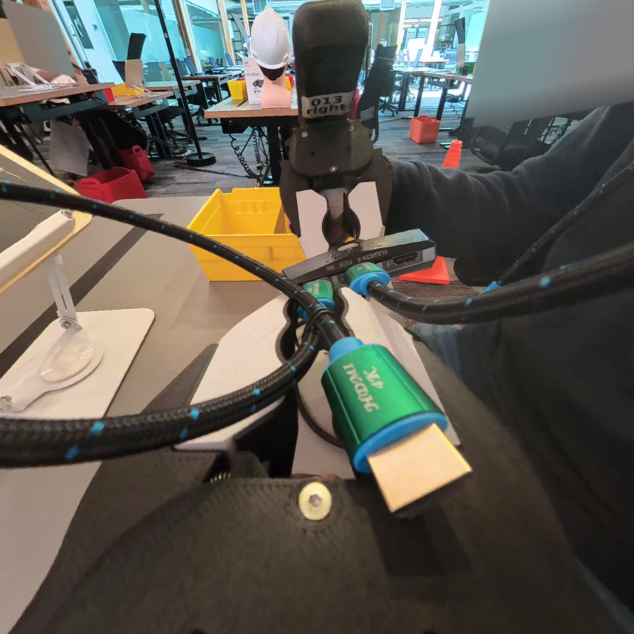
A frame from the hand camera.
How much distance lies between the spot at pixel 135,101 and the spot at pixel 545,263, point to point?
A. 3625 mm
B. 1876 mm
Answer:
A.
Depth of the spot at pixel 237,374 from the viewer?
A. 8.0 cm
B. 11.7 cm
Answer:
A.
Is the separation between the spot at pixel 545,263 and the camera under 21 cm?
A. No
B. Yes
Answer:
A.
